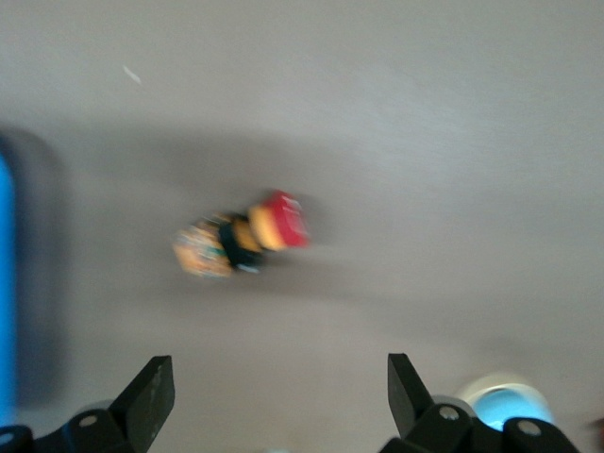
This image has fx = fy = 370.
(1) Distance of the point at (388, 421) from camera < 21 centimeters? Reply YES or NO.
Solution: NO.
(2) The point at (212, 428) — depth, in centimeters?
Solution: 29.4 centimeters.
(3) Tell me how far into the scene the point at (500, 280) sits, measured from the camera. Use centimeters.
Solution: 26.5 centimeters.
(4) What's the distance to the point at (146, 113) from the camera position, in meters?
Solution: 0.239 meters.
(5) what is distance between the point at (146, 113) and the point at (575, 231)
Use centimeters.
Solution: 30.7 centimeters.
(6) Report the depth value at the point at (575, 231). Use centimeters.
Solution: 25.7 centimeters.
